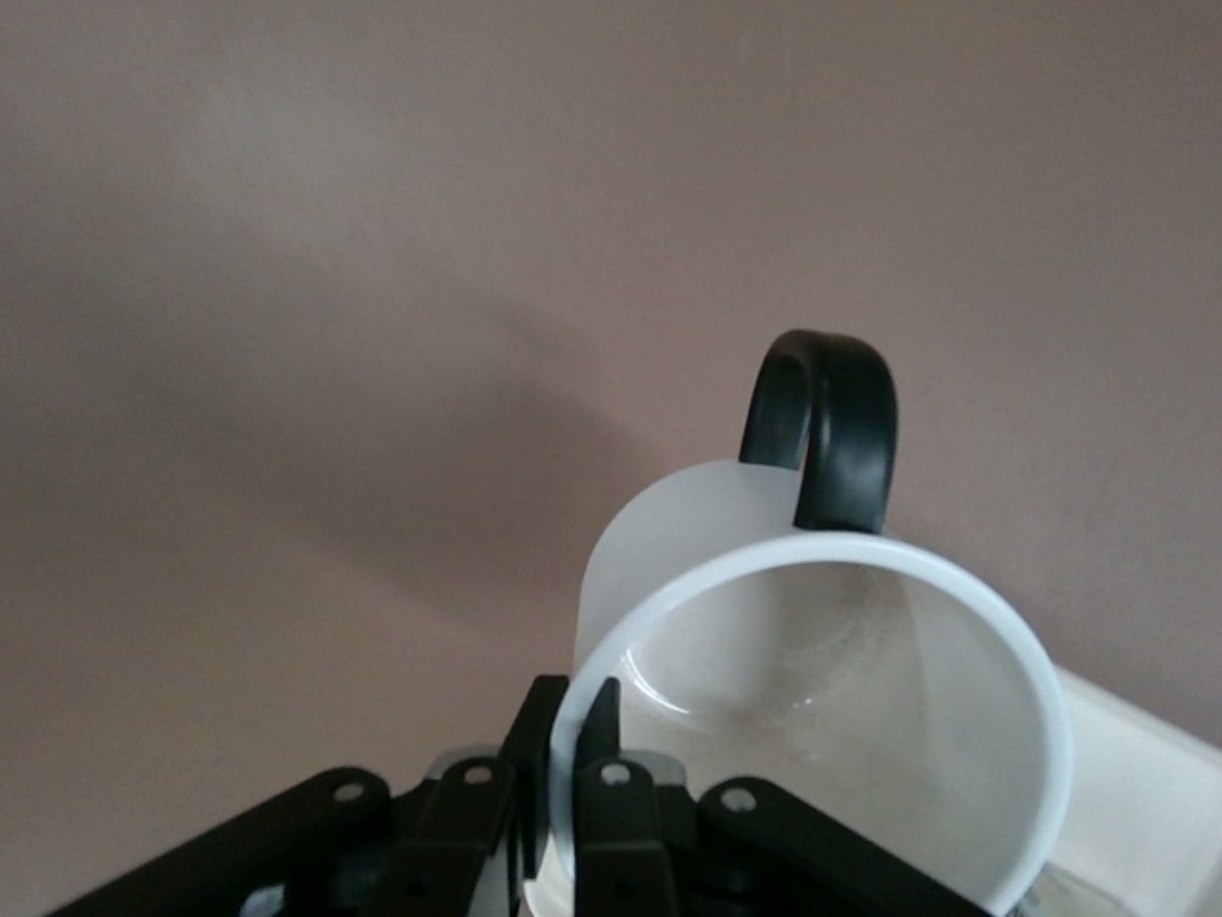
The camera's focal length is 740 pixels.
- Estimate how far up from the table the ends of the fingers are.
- The tips are 6.8 in up.
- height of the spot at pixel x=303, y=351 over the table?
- Its height is 0.0 in.
